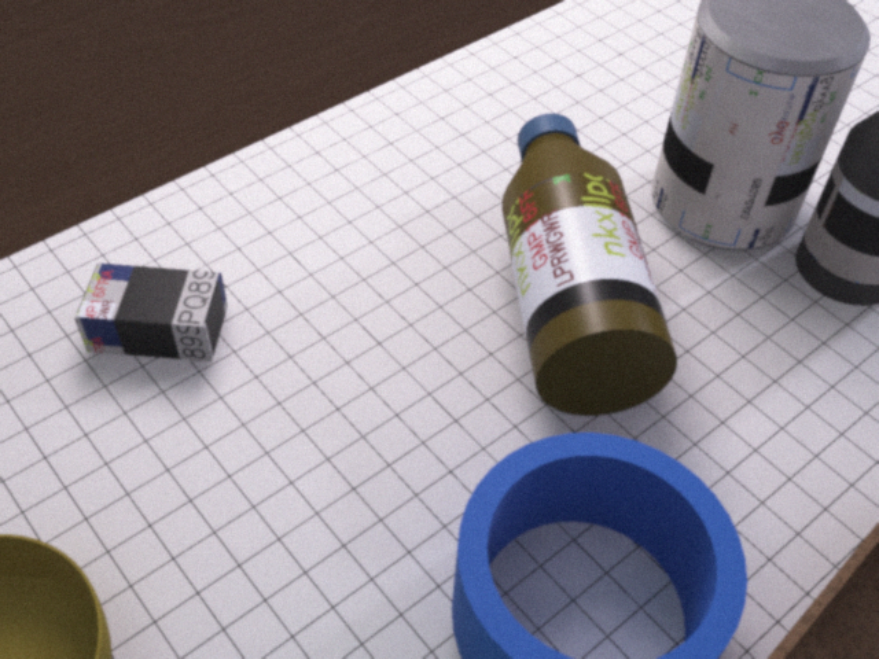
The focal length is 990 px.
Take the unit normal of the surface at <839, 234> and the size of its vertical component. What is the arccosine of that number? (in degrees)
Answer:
90 deg
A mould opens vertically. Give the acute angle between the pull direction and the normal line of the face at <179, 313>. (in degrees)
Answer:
0 deg
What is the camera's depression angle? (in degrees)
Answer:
50 deg
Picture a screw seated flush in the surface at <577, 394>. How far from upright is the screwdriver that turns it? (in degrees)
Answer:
90 deg
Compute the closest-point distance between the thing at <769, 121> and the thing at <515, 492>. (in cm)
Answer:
15.7 cm
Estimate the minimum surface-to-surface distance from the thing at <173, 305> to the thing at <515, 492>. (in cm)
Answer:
14.2 cm
